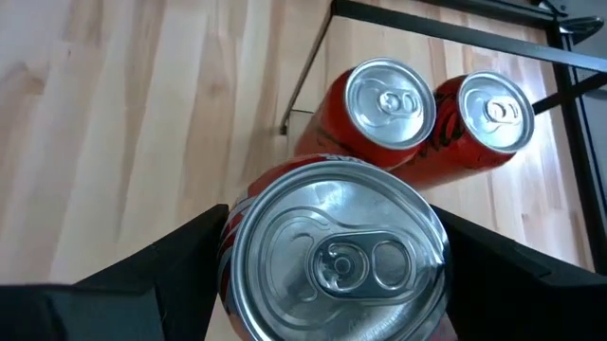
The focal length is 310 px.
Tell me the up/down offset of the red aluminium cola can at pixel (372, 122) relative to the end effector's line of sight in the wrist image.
0.9 inches up.
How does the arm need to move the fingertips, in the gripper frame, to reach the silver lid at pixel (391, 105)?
1.5 inches to the right, 1.2 inches up, 2.8 inches forward.
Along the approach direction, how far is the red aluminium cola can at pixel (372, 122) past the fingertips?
2.5 inches.
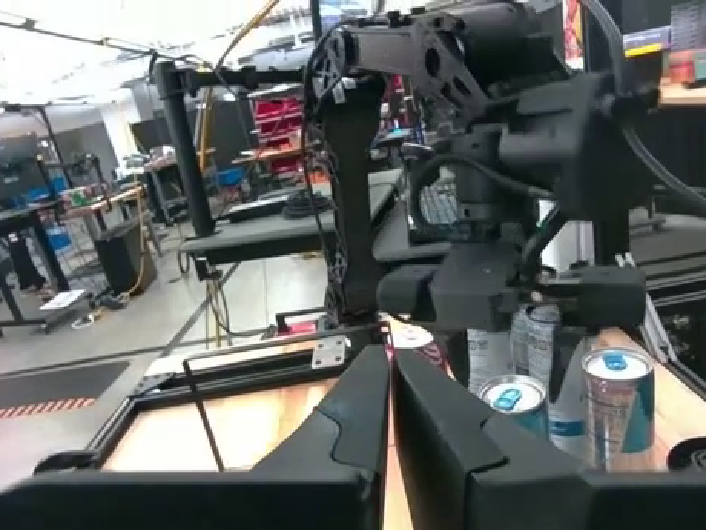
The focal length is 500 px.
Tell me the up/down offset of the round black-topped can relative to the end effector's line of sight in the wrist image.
5.0 inches down.
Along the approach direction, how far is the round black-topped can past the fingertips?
5.0 inches.
